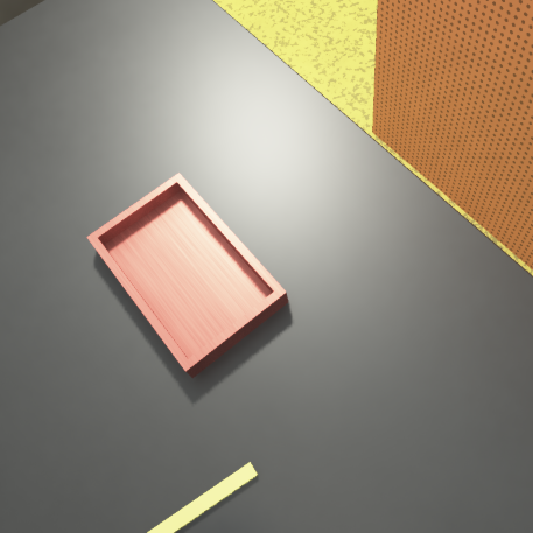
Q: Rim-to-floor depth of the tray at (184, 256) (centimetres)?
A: 1
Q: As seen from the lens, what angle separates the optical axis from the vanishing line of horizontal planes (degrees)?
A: 63
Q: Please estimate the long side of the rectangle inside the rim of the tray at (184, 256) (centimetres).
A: 12
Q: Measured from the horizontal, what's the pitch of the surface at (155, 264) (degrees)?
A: 0
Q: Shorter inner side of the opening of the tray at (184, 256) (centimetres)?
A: 7
